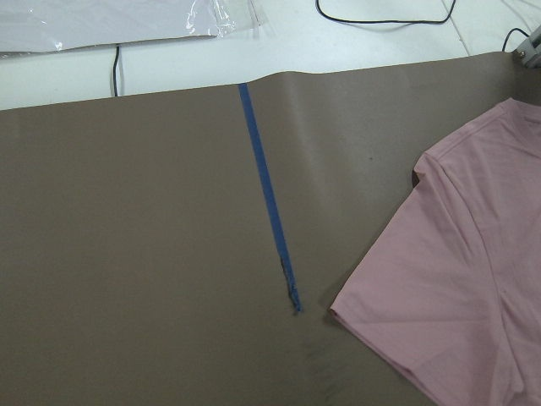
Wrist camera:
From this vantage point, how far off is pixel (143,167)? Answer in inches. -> 15.5 inches
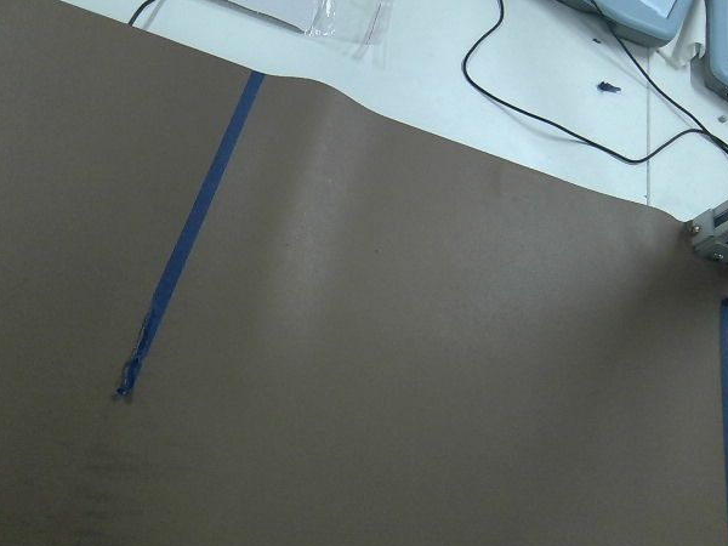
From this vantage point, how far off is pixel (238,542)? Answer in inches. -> 11.8 inches
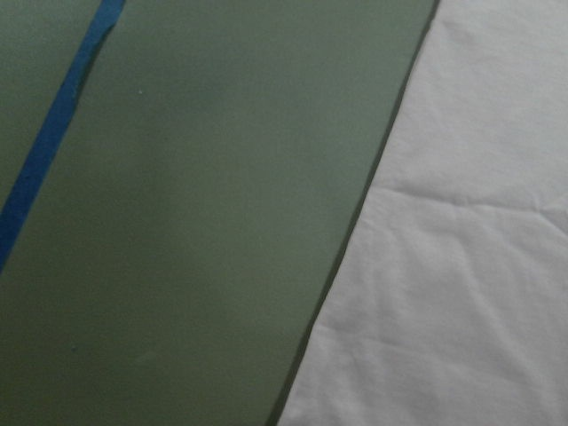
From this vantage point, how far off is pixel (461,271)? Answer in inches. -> 6.5 inches
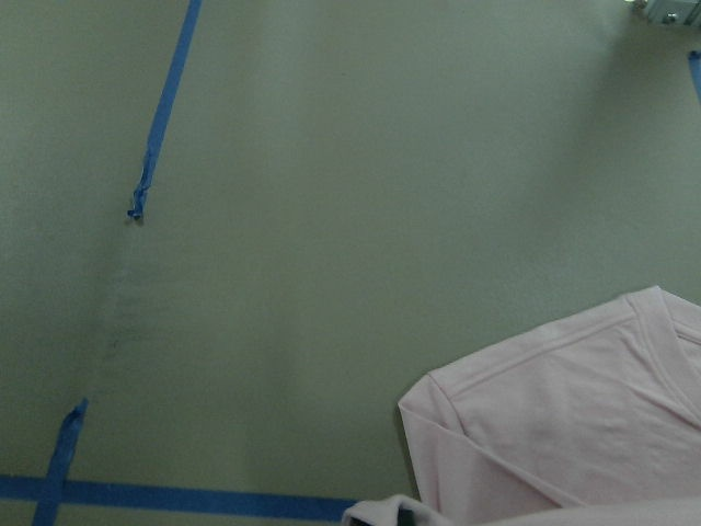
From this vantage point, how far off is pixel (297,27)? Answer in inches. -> 15.6 inches
